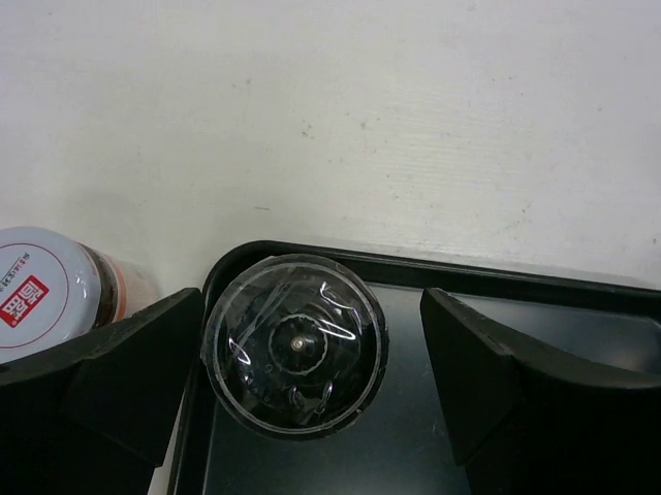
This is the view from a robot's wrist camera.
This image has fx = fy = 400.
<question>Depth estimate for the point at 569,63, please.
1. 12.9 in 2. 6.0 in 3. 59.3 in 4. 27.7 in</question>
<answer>1</answer>
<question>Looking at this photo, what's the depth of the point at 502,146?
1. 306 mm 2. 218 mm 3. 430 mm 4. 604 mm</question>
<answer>1</answer>
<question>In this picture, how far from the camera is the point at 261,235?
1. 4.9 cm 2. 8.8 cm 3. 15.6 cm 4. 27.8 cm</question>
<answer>4</answer>
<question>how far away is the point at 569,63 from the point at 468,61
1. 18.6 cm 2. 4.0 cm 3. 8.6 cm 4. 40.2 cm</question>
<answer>3</answer>
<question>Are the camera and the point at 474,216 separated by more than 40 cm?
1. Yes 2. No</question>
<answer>2</answer>
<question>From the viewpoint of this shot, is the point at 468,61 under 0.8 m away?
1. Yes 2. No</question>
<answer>1</answer>
